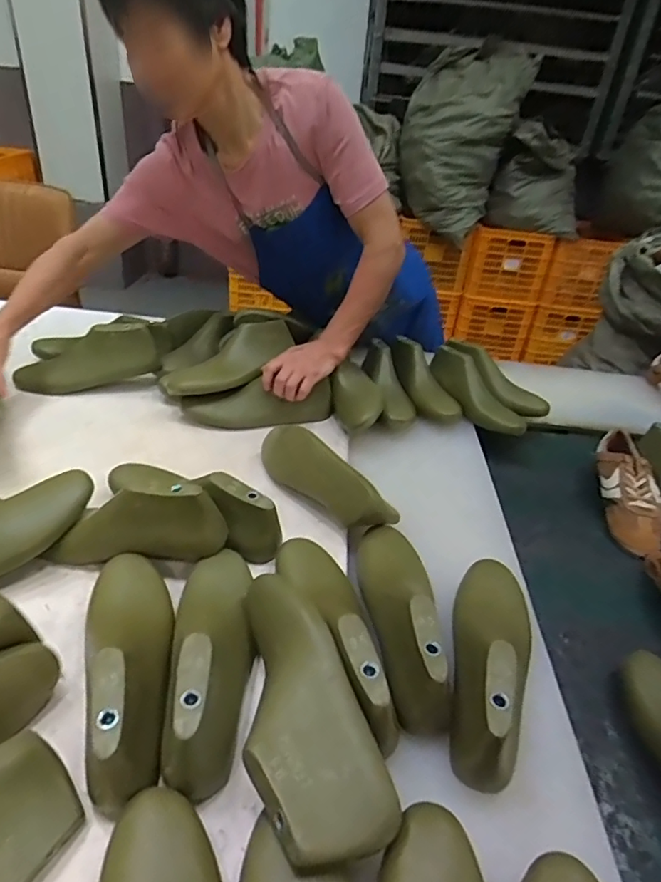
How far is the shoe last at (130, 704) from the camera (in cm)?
52.6
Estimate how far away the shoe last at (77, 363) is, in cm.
100.0
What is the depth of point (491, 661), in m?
0.520
